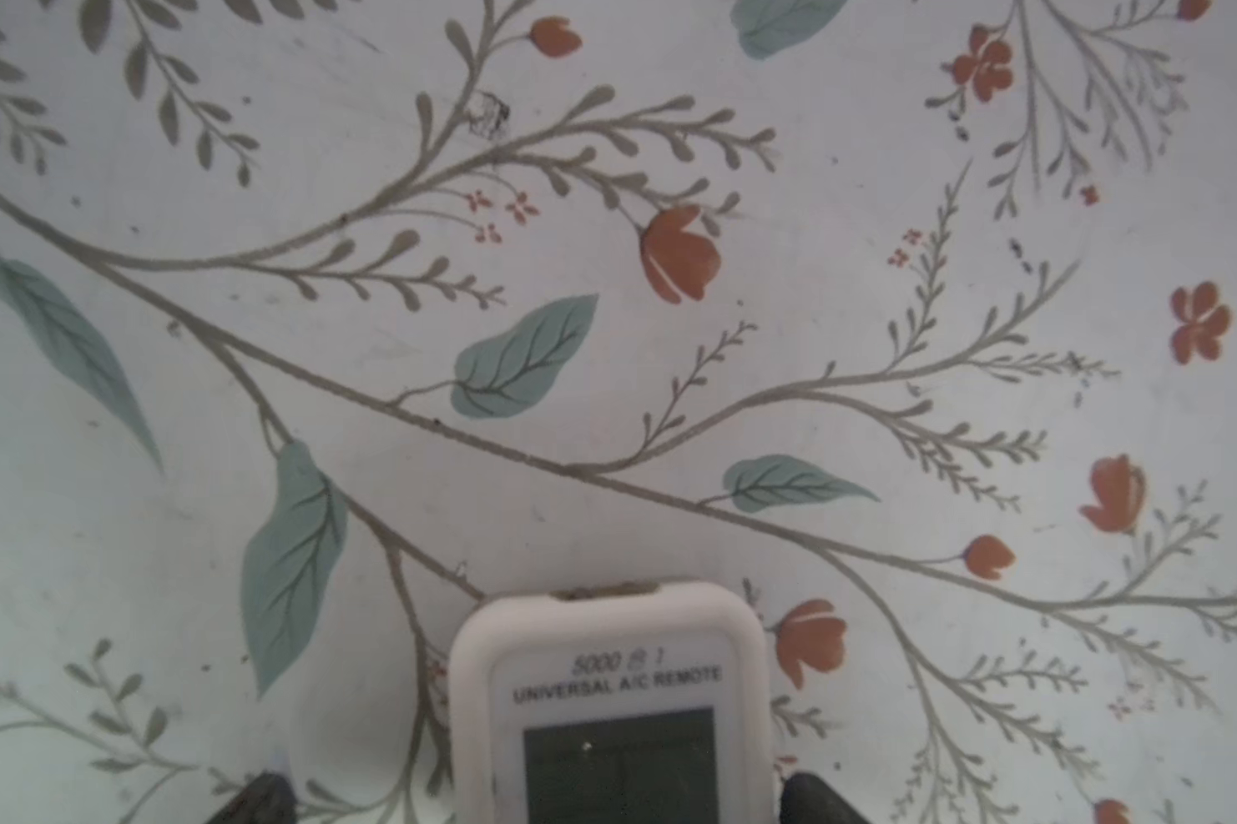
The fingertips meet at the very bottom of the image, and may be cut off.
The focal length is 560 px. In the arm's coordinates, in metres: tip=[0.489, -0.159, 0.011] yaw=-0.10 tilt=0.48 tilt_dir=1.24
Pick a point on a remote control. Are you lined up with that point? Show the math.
Remote control: at (609, 769)
Spot straight below the gripper: (531, 808)
Error right in the image ≈ 0.011 m
Error up in the image ≈ 0.010 m
Image right, in the arm's axes = (cos(yaw), sin(yaw)) = (cos(-0.10), sin(-0.10)) = (0.995, -0.100)
Image up, in the arm's axes = (-sin(yaw), cos(yaw)) = (0.100, 0.995)
Move = error right × image right + error up × image up = 0.011 × (0.995, -0.100) + 0.010 × (0.100, 0.995) = (0.012, 0.009) m
Goal = tip + move = (0.489, -0.159) + (0.012, 0.009) = (0.501, -0.150) m
Length of the move = √(0.012² + 0.009²) = 0.015 m
Lined up (within 0.02 m)? 0.015 < 0.02, so yes
